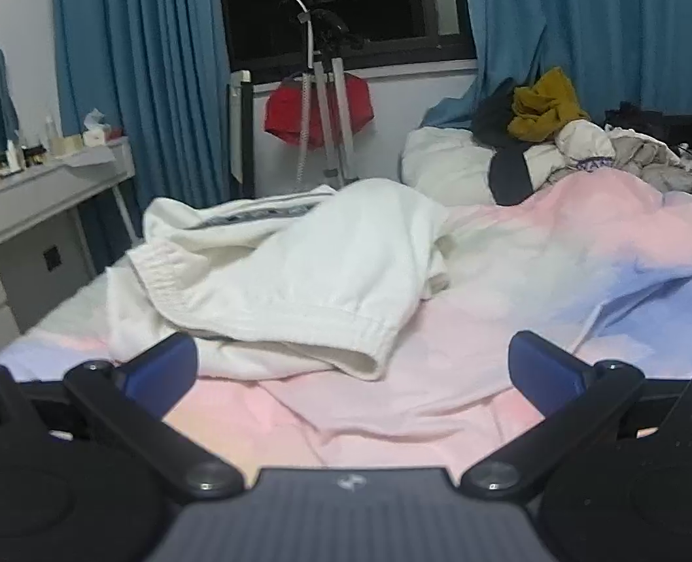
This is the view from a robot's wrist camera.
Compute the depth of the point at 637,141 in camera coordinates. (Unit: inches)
Approximately 45.1 in.

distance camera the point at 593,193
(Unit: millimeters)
682 mm.

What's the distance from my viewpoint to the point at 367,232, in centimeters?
Maybe 54.5 cm.

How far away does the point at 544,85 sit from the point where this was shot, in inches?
53.3 in, roughly.

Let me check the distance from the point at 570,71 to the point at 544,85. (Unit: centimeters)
I'd say 30.4 cm.

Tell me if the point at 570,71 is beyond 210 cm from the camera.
No.

